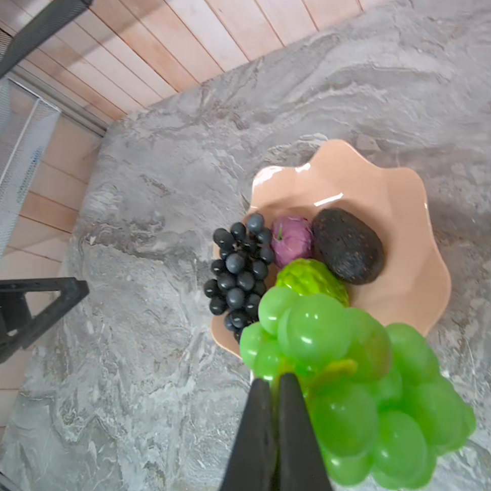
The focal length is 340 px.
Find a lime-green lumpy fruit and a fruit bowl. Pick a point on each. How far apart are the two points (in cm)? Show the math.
Lime-green lumpy fruit: pixel (307, 277), depth ≈ 32.2 cm
Fruit bowl: pixel (384, 195), depth ≈ 34.6 cm
Difference across the image ≈ 11.0 cm
Depth difference = 34.6 − 32.2 = 2.4 cm
Total distance = √(difference across the image² + depth difference²) = √(11.0² + 2.4²) = 11.3 cm
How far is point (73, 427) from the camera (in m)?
0.534
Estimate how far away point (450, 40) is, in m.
0.412
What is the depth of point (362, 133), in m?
0.434
